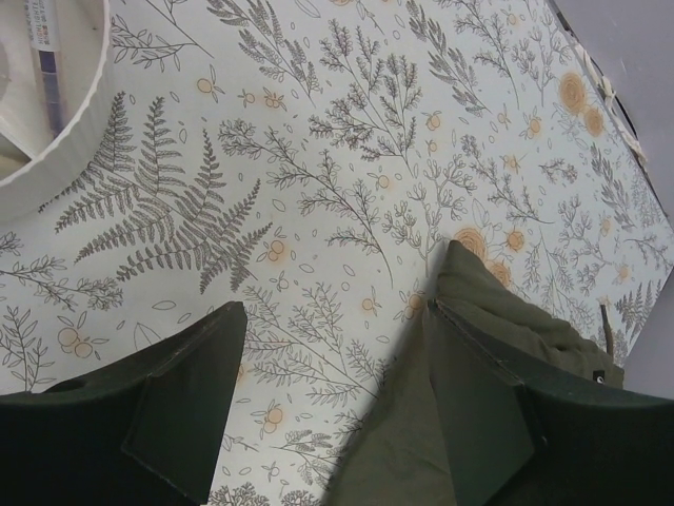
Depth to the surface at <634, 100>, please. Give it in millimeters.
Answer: About 445mm from the camera.
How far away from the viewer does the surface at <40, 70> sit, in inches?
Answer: It's roughly 6.4in from the lens.
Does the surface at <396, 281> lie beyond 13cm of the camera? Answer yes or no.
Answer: yes
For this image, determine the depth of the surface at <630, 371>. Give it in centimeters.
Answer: The camera is 46.6cm from the surface at <630, 371>.
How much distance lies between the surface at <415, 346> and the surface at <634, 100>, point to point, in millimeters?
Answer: ~387mm
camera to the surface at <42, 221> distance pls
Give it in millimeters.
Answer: 211mm, roughly.
